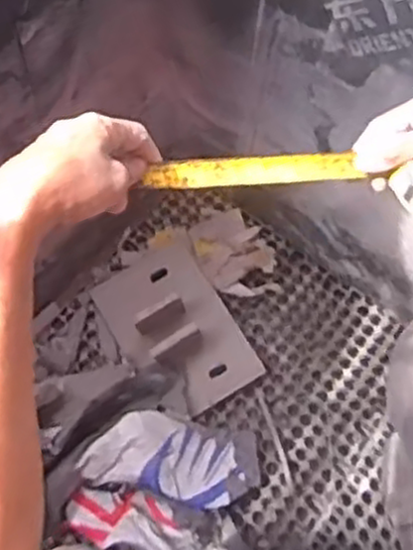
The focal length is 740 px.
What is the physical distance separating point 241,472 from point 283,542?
0.374 ft

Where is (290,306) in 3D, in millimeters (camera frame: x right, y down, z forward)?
(139, 48, 1315)

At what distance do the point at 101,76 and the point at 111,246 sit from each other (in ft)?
1.060

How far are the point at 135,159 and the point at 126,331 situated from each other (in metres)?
0.713

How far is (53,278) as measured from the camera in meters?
1.290

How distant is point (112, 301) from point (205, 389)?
20.7cm

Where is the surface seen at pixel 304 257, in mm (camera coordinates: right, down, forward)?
(168, -36, 1338)

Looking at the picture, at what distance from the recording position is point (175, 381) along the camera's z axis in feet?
3.978

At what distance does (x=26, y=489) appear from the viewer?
44.0cm

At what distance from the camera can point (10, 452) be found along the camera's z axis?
428mm

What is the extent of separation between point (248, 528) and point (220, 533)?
5.9cm

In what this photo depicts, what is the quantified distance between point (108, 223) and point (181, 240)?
153mm

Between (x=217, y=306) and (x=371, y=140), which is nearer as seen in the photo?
(x=371, y=140)

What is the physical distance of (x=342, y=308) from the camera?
132.6 cm

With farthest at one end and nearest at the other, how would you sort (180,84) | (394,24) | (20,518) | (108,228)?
(108,228) > (180,84) > (394,24) > (20,518)

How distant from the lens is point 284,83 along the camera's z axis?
40.00 inches

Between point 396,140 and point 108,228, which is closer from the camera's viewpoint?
point 396,140

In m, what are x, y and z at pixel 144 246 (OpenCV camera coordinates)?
(-0.112, -0.053, 1.326)

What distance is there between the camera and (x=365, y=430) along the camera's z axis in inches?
49.44

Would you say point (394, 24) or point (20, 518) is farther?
point (394, 24)

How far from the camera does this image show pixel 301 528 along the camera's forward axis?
3.940ft

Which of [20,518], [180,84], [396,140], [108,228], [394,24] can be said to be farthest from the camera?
[108,228]

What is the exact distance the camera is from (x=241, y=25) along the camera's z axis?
985mm
